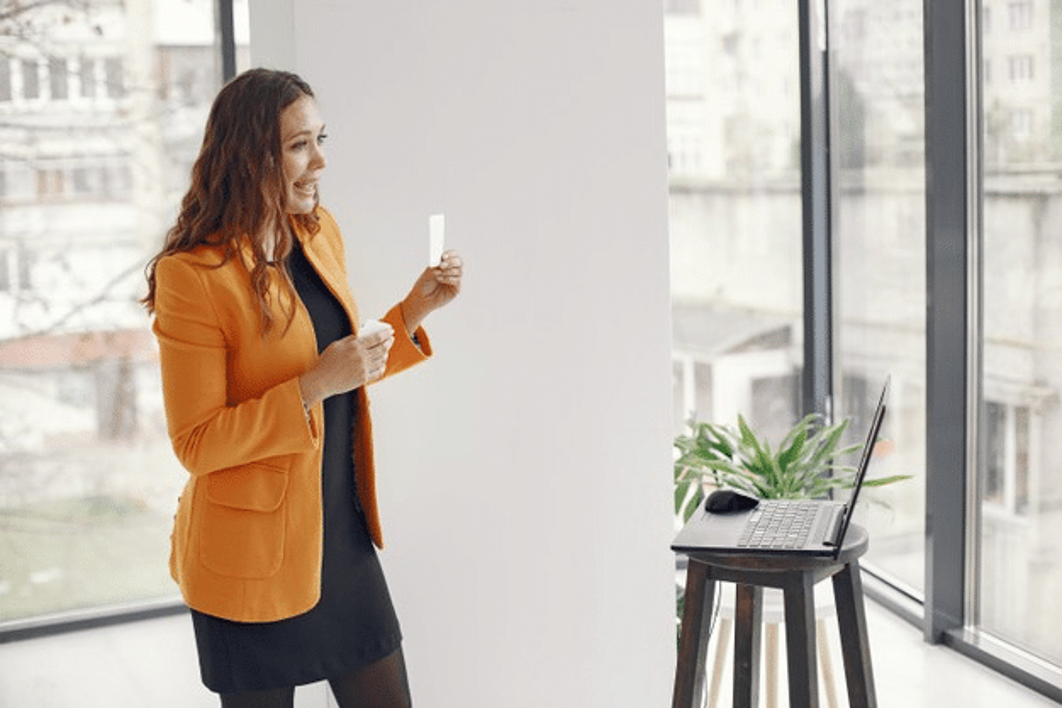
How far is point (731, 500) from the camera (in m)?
2.529
